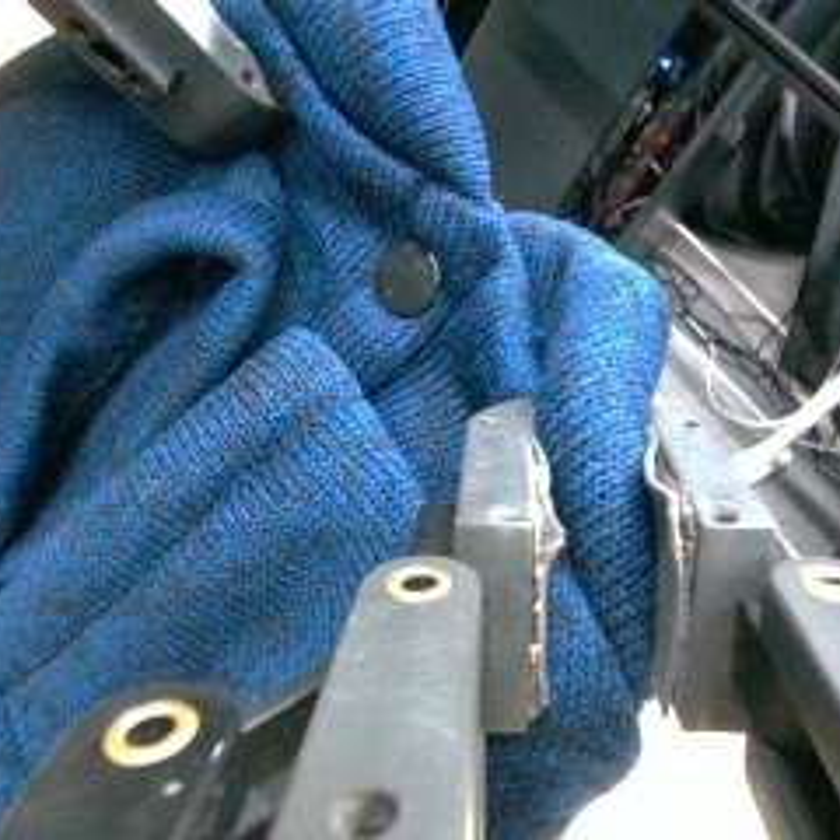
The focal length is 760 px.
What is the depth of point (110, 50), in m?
0.13
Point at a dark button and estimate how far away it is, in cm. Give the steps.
Position in the image: (411, 278)
Opposite edges: (407, 243), (407, 316)
Size in the image = 316 − 243 = 73 px
Physical size ≈ 1.2 cm
Depth = focal length × physical size / size in the image = 760 × 1.2 / 73 = 12.5 cm
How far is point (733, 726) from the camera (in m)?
0.08
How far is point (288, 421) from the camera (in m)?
0.10
